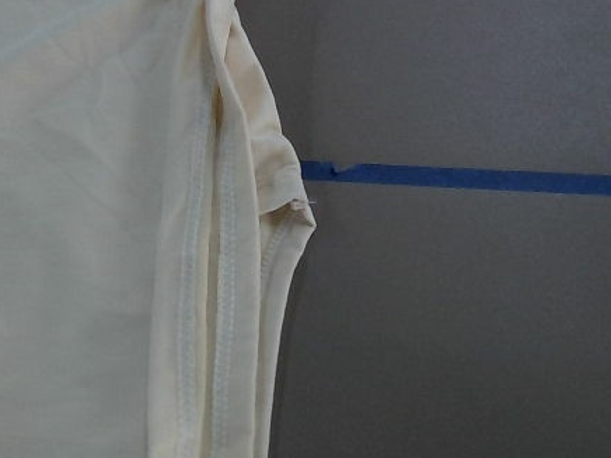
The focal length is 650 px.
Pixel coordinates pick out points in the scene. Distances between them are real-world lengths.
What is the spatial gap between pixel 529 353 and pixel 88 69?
0.842 feet

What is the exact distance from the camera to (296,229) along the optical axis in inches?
11.92

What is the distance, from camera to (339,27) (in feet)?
1.109

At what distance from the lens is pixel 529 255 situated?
28.6 cm

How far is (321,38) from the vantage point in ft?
1.106

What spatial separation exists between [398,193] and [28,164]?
183mm

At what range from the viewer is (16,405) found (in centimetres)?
28.7

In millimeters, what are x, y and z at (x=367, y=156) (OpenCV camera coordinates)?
(30, -35, 312)

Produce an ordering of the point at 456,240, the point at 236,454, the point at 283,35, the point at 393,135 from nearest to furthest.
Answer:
the point at 236,454 → the point at 456,240 → the point at 393,135 → the point at 283,35

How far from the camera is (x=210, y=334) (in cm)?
29.0

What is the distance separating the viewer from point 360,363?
28.1 centimetres

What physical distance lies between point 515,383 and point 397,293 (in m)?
0.062

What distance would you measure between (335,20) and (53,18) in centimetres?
15.5

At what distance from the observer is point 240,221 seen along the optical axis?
302 millimetres

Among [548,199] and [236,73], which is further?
[236,73]

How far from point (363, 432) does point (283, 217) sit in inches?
4.04

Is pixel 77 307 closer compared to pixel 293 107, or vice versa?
pixel 77 307

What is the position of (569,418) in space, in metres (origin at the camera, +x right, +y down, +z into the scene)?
(0.108, 0.077, 0.262)

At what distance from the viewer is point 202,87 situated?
32.6 cm

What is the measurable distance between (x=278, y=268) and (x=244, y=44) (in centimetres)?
11.8

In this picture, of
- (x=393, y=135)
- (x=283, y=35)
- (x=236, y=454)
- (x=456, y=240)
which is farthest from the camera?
(x=283, y=35)

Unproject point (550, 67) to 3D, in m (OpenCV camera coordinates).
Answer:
(0.119, -0.079, 0.313)

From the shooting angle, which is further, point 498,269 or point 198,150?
point 198,150
